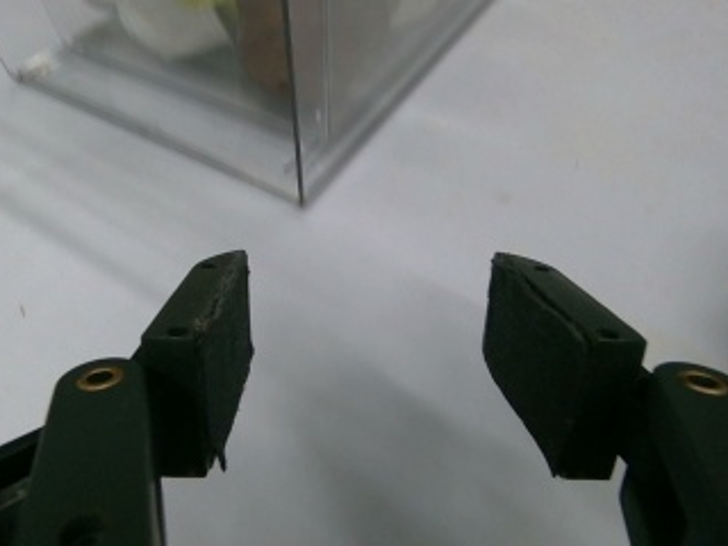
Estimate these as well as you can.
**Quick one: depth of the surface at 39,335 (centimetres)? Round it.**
13 cm

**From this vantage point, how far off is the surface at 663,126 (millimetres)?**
197 mm

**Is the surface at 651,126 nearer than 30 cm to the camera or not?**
yes

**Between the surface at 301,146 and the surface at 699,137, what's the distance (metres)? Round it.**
0.15 m

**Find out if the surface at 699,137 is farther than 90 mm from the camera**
yes

